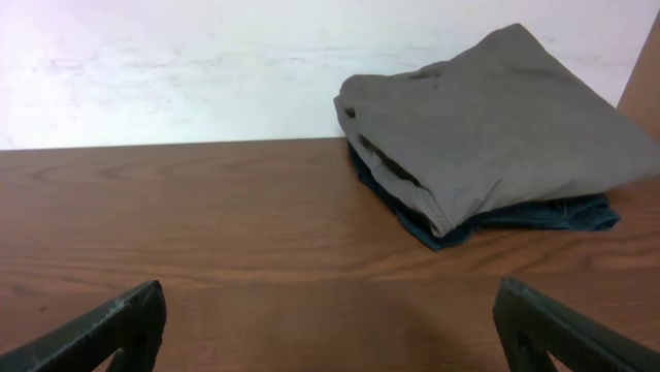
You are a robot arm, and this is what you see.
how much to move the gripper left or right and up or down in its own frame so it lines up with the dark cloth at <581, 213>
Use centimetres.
28.6 centimetres right, 11.4 centimetres down.
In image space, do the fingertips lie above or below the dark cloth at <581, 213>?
Below.
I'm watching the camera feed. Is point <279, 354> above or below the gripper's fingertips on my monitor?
Below.
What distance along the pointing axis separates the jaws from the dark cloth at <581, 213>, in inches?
10.2 inches.
